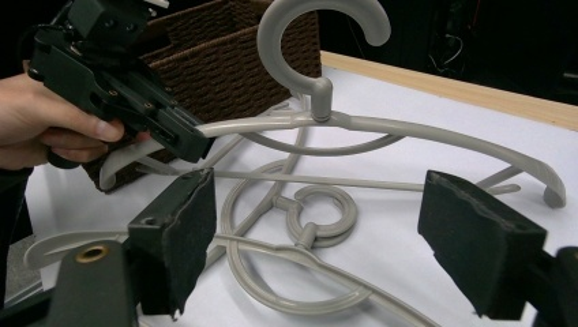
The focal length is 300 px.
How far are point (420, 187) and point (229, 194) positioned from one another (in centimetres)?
19.7

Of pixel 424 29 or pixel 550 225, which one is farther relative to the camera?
pixel 424 29

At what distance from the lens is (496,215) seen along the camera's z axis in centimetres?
6.9

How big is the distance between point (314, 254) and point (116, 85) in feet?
0.67

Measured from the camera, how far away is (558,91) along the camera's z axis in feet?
4.21

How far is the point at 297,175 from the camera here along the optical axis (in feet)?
1.12

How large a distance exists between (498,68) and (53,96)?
1.71 m

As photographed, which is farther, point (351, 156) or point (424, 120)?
point (424, 120)

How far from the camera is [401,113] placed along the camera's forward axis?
40.0 cm

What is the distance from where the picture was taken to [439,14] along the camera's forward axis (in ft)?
4.62

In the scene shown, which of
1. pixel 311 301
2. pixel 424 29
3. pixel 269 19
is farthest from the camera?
pixel 424 29

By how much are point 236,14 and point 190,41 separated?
0.11 metres

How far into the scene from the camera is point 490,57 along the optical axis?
140.6cm

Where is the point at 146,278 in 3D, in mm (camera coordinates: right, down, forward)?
(-32, 26, 66)

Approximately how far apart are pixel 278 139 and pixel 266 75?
0.345 feet

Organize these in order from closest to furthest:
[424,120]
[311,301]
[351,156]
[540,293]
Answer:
[540,293], [311,301], [351,156], [424,120]

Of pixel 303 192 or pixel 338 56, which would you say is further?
pixel 338 56

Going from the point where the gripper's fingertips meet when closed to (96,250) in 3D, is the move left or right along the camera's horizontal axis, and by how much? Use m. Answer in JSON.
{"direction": "left", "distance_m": 0.050}

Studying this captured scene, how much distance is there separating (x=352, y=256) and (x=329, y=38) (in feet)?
4.73

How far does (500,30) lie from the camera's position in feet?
4.33

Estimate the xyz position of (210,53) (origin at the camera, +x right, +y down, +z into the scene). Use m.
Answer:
(-0.098, -0.138, 0.371)

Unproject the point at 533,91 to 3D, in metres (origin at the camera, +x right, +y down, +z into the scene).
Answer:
(1.091, -0.318, 1.309)

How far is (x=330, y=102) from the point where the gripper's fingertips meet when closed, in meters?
0.09

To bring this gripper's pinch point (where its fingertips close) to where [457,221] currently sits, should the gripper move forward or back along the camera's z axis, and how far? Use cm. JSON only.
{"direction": "back", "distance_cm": 3.1}

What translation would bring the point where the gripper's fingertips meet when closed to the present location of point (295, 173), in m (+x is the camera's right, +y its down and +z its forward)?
(-0.001, 0.006, 0.230)

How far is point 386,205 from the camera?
0.29 meters

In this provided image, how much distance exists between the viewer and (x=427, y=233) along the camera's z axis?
0.10 m
